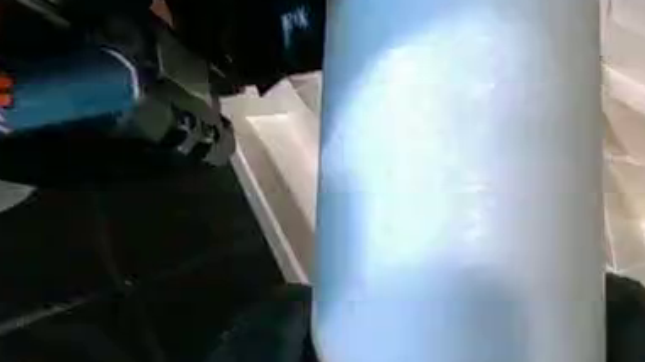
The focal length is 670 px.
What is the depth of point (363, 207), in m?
0.083
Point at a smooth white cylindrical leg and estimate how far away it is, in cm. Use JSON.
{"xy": [457, 315], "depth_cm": 7.5}
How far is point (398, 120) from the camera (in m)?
0.081
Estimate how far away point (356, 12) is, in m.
0.086
